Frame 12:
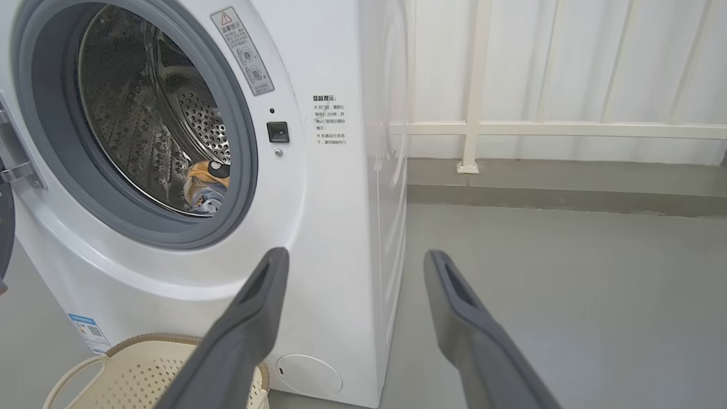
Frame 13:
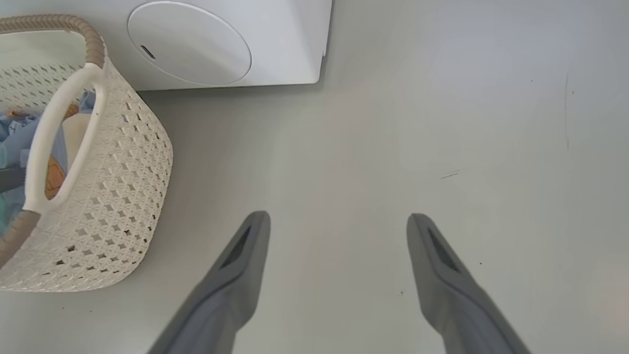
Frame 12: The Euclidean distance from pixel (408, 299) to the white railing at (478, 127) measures 0.590 m.
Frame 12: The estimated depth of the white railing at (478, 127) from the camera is 1.047 m.
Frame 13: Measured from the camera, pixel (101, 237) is 0.266 m away.
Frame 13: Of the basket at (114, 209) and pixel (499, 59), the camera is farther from pixel (499, 59).
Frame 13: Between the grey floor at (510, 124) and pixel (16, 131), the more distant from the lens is pixel (16, 131).
